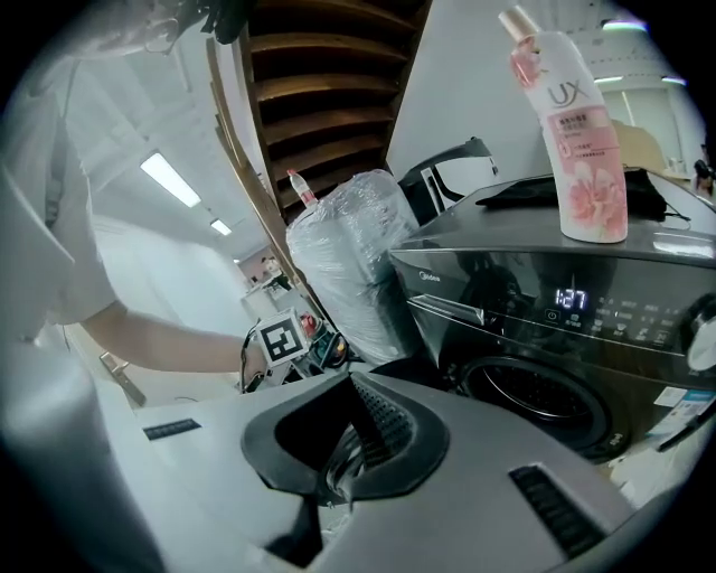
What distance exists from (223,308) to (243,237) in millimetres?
2611

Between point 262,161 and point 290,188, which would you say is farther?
point 290,188

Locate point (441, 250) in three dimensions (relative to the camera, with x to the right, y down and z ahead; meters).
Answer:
(0.125, -0.056, 0.231)

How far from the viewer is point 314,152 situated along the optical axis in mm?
1083

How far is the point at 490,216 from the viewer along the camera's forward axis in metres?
0.24

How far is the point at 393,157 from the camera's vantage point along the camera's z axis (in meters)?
1.45

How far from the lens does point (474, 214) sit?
0.29 meters

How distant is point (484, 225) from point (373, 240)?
45.1cm

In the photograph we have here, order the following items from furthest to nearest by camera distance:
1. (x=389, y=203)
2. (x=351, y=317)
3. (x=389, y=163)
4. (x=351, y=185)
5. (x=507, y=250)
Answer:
(x=389, y=163) → (x=351, y=317) → (x=389, y=203) → (x=351, y=185) → (x=507, y=250)

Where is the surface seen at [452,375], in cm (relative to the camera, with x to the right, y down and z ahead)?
(27.0, 24.5, 40.8)

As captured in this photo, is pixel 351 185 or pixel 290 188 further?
pixel 290 188

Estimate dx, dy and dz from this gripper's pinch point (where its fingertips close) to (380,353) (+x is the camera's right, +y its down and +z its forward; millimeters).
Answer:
(136, 286, 742)

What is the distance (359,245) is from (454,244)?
17.43 inches

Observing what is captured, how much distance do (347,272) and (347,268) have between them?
2.1cm

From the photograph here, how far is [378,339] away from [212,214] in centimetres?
374.9

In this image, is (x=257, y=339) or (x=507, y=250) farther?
(x=257, y=339)

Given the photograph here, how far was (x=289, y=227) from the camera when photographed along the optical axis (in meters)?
0.83

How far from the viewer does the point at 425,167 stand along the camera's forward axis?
2.904ft

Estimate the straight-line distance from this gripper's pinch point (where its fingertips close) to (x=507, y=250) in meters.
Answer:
0.20

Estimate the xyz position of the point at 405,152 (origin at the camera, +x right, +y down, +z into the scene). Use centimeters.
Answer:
(46.7, -128.4, 132.3)

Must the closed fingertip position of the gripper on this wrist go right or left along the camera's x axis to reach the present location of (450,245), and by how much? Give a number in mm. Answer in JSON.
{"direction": "right", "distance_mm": 141}

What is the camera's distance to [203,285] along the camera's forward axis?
7.422 feet

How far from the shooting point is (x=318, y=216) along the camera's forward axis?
60.4 centimetres

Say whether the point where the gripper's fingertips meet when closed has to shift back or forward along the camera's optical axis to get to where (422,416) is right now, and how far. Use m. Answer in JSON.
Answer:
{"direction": "back", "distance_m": 0.047}

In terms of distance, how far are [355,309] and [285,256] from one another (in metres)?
0.90

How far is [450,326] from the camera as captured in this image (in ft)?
0.99

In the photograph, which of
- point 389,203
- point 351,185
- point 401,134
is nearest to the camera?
point 351,185
